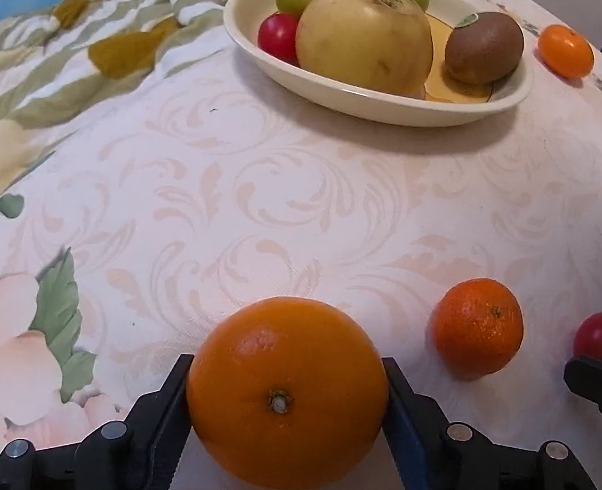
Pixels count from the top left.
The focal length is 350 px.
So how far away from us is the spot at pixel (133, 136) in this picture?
0.176 m
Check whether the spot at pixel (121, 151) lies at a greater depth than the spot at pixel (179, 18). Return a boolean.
false
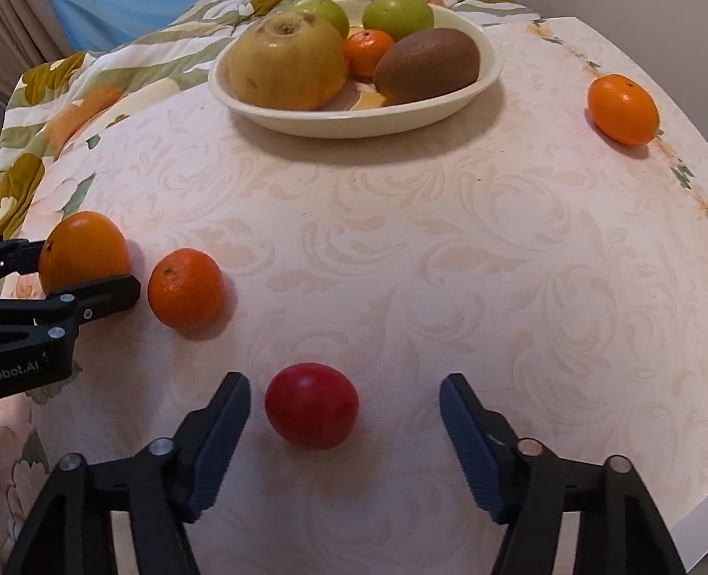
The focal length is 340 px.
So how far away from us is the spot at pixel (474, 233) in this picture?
0.152 m
